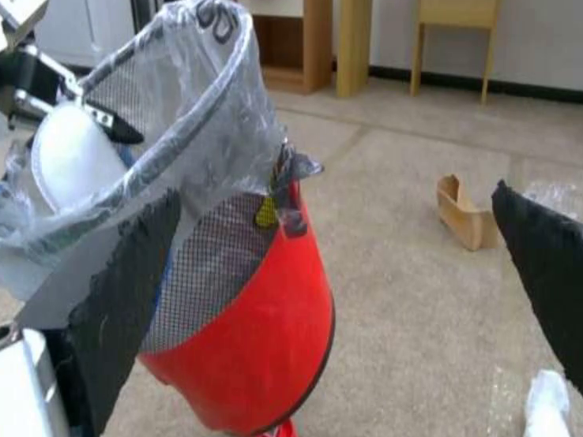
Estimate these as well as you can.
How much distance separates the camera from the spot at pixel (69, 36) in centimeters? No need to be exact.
218 cm.
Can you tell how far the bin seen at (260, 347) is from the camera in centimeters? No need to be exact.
33 cm.
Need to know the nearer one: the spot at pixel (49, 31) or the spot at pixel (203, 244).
The spot at pixel (203, 244).
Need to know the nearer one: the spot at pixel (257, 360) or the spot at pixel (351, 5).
The spot at pixel (257, 360).
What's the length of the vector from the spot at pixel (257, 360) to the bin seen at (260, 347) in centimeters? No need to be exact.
1 cm.
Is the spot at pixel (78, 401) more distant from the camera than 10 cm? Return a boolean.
False
